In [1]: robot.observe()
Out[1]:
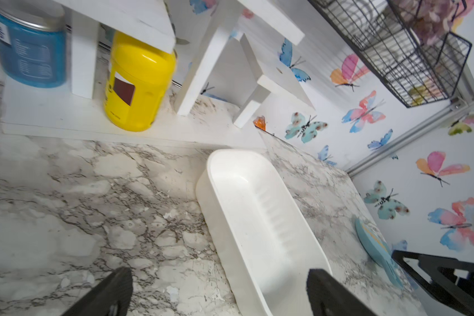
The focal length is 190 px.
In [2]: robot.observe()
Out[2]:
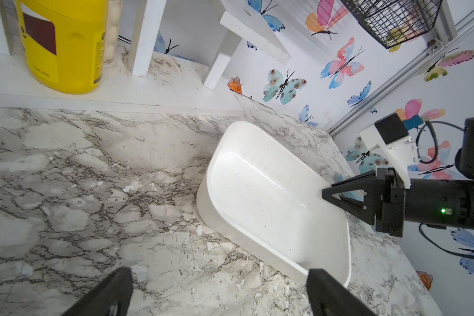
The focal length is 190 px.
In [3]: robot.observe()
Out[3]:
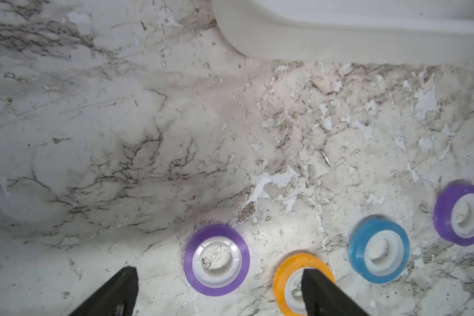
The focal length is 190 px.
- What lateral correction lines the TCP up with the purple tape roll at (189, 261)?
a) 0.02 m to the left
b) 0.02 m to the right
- a
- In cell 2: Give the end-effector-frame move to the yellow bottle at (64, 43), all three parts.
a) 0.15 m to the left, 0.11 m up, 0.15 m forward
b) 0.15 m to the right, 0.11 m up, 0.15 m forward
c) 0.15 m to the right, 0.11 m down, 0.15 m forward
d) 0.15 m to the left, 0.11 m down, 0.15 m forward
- a
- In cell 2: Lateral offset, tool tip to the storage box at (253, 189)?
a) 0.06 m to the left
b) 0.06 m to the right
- b
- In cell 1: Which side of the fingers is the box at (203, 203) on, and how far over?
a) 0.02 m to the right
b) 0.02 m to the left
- b
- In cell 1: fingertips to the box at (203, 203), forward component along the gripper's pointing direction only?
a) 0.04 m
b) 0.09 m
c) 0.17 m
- c
